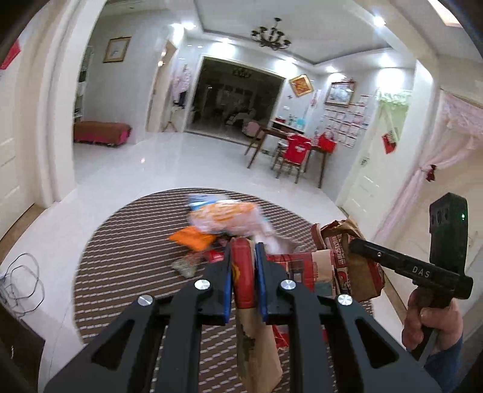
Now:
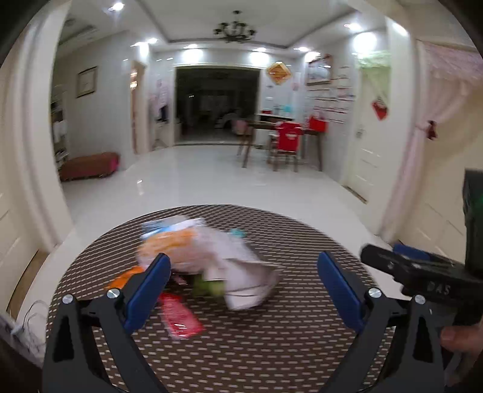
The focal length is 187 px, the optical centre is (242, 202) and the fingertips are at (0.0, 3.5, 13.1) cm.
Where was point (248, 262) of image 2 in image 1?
[280, 236]
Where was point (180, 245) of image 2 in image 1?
[242, 212]
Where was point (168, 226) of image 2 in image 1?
[213, 200]
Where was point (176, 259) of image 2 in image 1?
[234, 223]
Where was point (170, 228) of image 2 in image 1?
[219, 201]
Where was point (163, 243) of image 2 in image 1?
[223, 210]
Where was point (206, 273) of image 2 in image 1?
[254, 237]
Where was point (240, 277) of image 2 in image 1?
[274, 247]
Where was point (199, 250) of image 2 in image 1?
[255, 218]
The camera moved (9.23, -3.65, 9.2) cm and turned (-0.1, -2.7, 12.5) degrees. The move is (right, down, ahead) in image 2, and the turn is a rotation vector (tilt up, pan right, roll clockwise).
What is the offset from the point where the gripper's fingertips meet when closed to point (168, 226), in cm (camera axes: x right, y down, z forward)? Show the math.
Match in image 1: (213, 200)
Lens distortion: too large to triangulate
Estimated depth ≈ 32.2 cm
Right of the camera ≈ -13.7 cm
Down from the camera ≈ 4.5 cm
Offset = (right, down, depth) - fingertips = (-13.7, 4.5, 32.2) - (0.0, 3.5, 13.1) = (-13.7, 1.0, 19.1) cm
Between the fingers? no
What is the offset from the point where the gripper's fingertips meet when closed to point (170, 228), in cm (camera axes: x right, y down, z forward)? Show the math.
Match in image 1: (219, 201)
Lens distortion: too large to triangulate
Estimated depth ≈ 31.5 cm
Right of the camera ≈ -13.1 cm
Down from the camera ≈ 4.7 cm
Offset = (right, down, depth) - fingertips = (-13.1, 4.7, 31.5) - (0.0, 3.5, 13.1) = (-13.1, 1.2, 18.4) cm
Between the fingers? no
